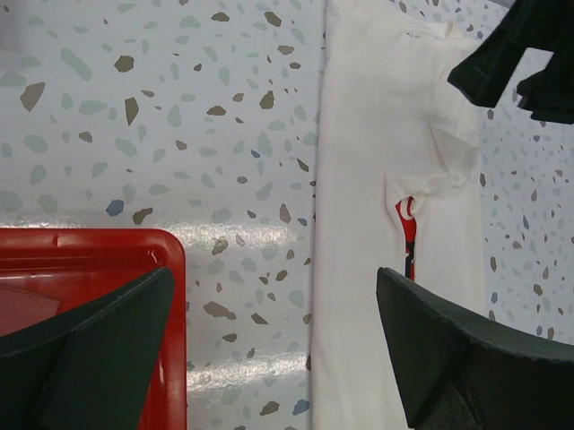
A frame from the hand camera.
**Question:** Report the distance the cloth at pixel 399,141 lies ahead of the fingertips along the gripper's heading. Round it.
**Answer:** 28 centimetres in the pointing direction.

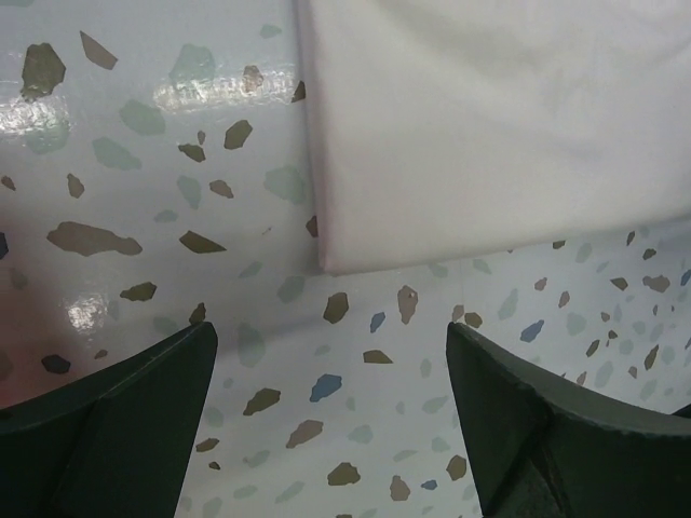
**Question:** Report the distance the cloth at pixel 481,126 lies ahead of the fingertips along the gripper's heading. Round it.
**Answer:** 11 centimetres in the pointing direction.

